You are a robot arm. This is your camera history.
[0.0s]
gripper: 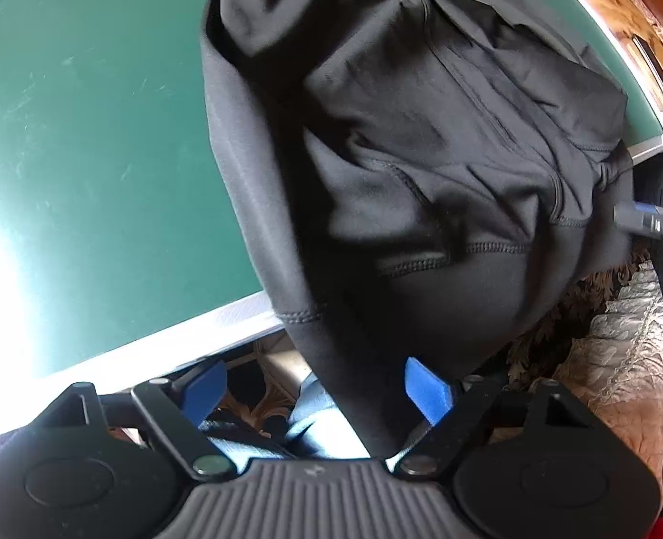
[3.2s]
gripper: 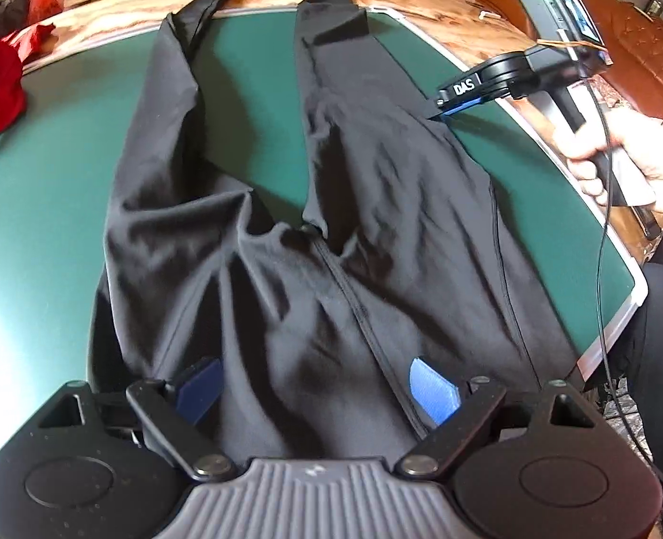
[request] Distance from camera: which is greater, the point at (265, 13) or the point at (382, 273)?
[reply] The point at (265, 13).
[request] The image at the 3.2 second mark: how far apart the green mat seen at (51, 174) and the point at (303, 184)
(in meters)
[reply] Around 0.209 m.
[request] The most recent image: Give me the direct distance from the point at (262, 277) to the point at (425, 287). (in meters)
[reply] Around 0.102 m.
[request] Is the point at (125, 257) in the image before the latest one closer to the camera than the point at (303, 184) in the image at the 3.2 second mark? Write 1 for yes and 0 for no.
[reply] 1
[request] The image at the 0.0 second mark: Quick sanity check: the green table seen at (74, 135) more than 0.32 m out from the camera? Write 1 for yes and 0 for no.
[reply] 0
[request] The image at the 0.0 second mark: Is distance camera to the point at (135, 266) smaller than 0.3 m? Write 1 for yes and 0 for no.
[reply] 1
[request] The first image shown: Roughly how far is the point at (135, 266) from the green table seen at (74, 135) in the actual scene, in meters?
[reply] Around 0.095 m.
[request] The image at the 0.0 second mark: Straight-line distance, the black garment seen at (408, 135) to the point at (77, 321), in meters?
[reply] Around 0.205 m.
